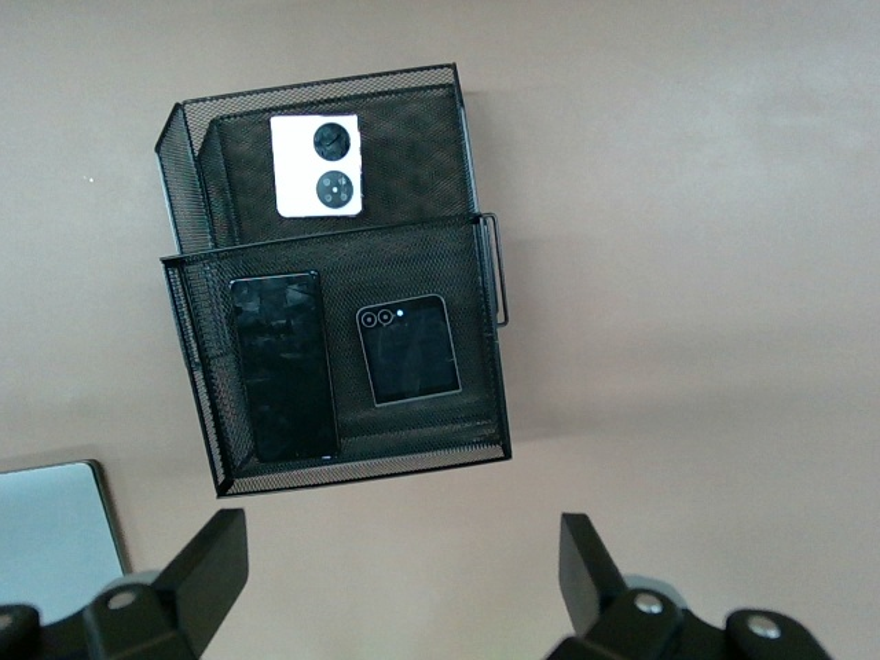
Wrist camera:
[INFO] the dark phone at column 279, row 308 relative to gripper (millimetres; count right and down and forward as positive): (-116, -48, 265)
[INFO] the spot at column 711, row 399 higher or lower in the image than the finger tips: higher
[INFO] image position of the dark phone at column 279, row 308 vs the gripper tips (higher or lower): higher
